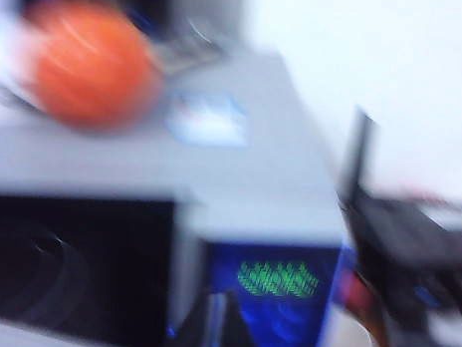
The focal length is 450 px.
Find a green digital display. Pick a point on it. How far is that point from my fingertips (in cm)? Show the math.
Where the fingertips would meet: pixel (217, 294), depth ≈ 9.6 cm
Green digital display: pixel (261, 278), depth ≈ 22.8 cm
Ahead = object depth - fingertip depth = 22.8 - 9.6 = 13.2 cm
Right of the fingertips ≈ 1.0 cm
Down from the fingertips ≈ 4.4 cm
Total distance = sqrt(ahead^2 + right^2 + down^2) = sqrt(13.2^2 + 1.0^2 + 4.4^2) = 13.9 cm
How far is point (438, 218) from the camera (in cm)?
57.8
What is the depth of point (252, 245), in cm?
21.8
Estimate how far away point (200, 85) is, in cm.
38.4
